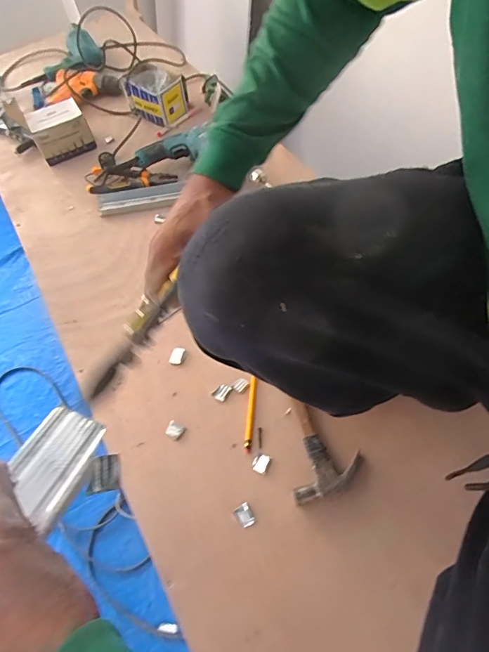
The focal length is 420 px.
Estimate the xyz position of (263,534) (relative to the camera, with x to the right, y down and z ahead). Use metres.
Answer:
(0.025, 0.268, 0.540)

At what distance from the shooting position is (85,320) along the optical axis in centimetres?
74.5

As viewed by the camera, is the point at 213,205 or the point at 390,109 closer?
the point at 213,205

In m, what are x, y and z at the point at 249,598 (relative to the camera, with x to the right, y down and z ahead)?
(0.005, 0.326, 0.501)

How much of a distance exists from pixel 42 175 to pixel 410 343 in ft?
3.199

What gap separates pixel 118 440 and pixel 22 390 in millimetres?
997

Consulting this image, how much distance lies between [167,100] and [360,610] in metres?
1.034

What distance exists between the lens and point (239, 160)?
421 mm

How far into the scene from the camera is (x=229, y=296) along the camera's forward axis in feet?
0.845

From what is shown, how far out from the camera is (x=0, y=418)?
4.549 feet

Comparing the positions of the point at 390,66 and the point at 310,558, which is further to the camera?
the point at 310,558

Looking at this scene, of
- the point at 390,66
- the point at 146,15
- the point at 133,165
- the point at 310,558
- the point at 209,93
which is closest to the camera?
the point at 390,66

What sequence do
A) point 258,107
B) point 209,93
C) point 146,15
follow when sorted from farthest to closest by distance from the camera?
1. point 146,15
2. point 209,93
3. point 258,107

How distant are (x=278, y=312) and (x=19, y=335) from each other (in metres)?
1.557

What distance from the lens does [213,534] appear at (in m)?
0.543

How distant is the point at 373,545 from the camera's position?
1.698ft

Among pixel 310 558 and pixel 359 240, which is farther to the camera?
pixel 310 558

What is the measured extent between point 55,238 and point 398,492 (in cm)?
77.2

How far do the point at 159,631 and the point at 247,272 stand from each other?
114.1 centimetres

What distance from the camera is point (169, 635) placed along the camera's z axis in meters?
1.036

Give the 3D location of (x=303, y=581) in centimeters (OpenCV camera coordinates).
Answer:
(7.1, 30.8, 50.5)

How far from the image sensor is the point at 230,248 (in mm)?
261

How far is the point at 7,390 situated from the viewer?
1432mm
